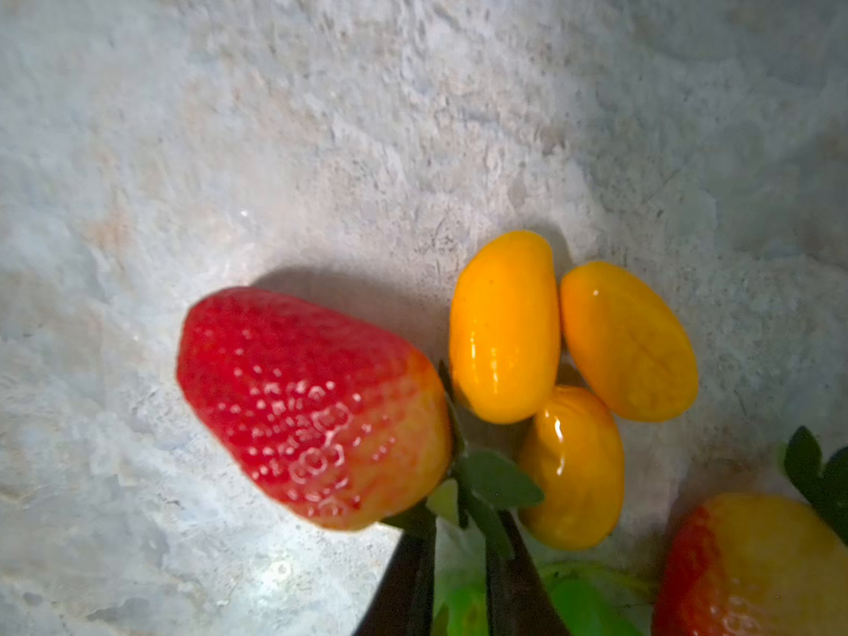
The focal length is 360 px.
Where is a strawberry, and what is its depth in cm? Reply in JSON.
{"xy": [314, 391], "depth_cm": 6.3}
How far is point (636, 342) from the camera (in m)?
0.07
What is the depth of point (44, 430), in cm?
9.2
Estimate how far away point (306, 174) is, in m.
0.08
